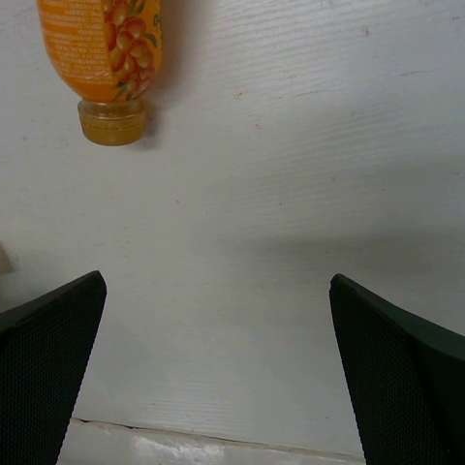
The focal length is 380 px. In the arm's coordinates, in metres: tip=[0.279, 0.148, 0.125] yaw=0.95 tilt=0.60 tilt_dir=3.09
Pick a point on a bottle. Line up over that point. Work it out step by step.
Bottle: pixel (102, 43)
Where the gripper would land: (283, 201)
Offset right in the image ≈ -0.082 m
Offset up in the image ≈ 0.090 m
Image right, in the arm's axes = (cos(yaw), sin(yaw)) = (cos(0.95), sin(0.95)) = (0.582, 0.813)
Image up, in the arm's axes = (-sin(yaw), cos(yaw)) = (-0.813, 0.582)
Move = offset right × image right + offset up × image up = -0.082 × (0.582, 0.813) + 0.090 × (-0.813, 0.582) = (-0.121, -0.014) m
Target = tip + move = (0.279, 0.148) + (-0.121, -0.014) = (0.158, 0.134) m
Length of the move = √((-0.121)² + (-0.014)²) = 0.122 m
Lined up before moving (within 0.02 m)? 0.122 ≥ 0.02, so no
